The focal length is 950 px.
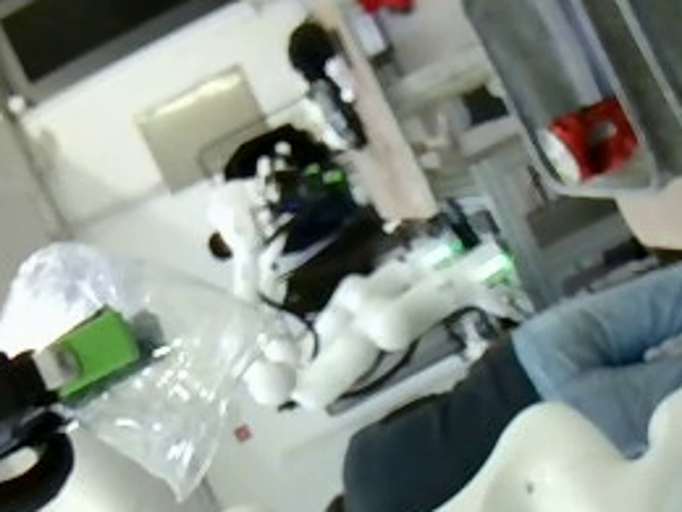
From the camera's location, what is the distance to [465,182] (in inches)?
98.74

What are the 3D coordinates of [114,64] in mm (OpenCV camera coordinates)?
(-1474, -1274, 6132)

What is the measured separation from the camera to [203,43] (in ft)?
20.341

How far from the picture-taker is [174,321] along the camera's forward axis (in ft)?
1.388

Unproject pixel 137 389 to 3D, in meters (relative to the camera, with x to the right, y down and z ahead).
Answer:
(-0.090, 0.058, 0.417)

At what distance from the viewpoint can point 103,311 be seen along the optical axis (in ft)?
1.316

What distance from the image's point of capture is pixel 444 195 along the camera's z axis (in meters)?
2.662

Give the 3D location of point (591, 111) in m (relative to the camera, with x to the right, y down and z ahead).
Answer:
(0.192, -0.114, 0.725)

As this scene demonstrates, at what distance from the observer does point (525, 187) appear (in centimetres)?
241.4

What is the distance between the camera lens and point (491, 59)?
93.9 cm

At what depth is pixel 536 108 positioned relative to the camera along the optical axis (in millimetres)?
946

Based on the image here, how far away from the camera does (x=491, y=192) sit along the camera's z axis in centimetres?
236.9
